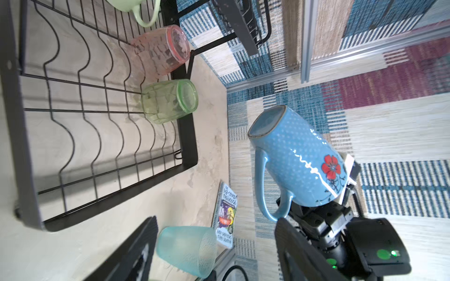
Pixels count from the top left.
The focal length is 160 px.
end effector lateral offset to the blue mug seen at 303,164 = 91 millimetres to the right.
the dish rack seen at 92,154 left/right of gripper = Left.
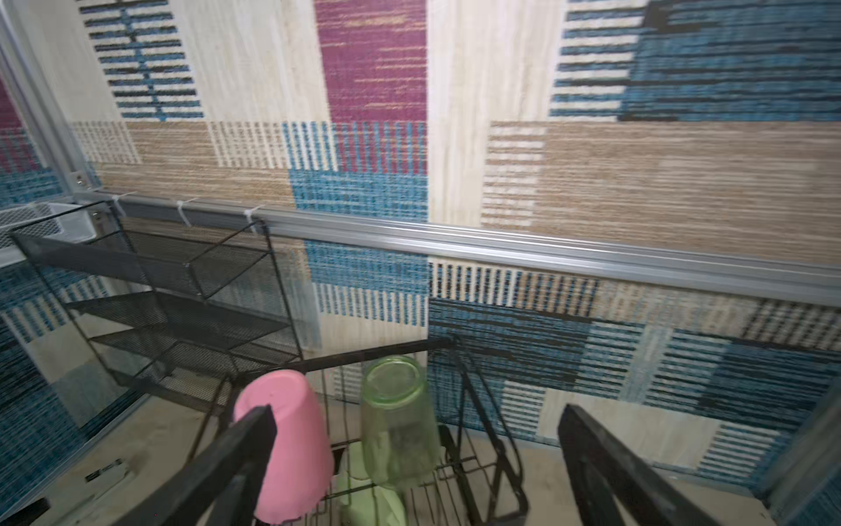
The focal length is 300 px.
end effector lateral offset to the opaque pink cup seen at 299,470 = 101 millimetres to the left.
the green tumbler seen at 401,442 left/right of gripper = Left.
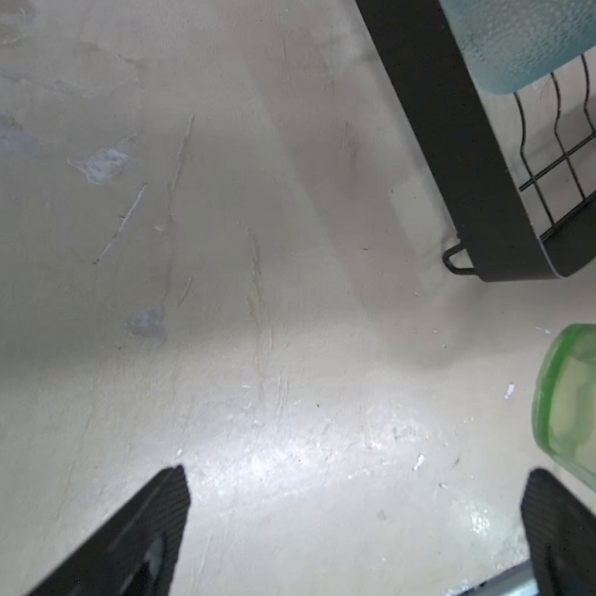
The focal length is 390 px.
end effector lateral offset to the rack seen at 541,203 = 134 millimetres to the right.
